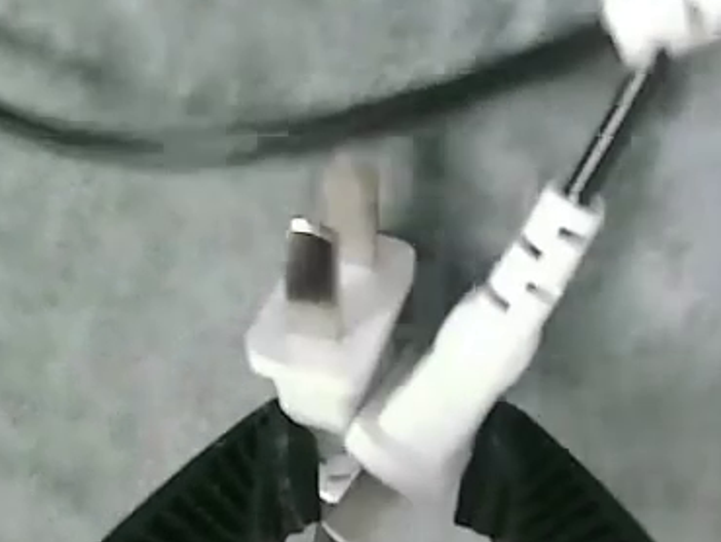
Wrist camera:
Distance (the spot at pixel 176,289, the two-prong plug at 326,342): 45 millimetres.
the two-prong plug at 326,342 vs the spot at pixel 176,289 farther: The spot at pixel 176,289.
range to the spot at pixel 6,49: 128 millimetres.
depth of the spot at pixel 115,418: 169 millimetres.
